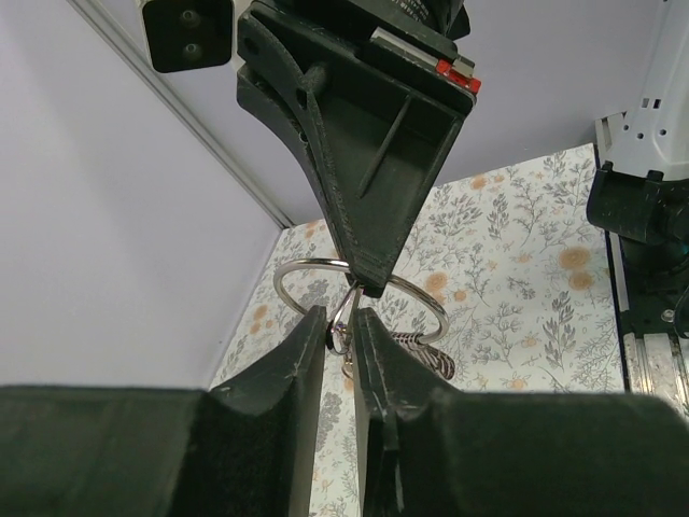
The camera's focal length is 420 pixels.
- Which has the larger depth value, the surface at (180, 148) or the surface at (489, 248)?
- the surface at (180, 148)
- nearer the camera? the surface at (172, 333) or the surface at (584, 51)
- the surface at (584, 51)
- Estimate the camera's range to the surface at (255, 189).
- 41.1 inches
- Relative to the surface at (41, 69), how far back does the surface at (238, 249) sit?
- 11.4 inches
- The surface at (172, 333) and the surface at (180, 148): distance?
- 15.6 inches
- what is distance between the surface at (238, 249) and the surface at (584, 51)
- 30.4 inches
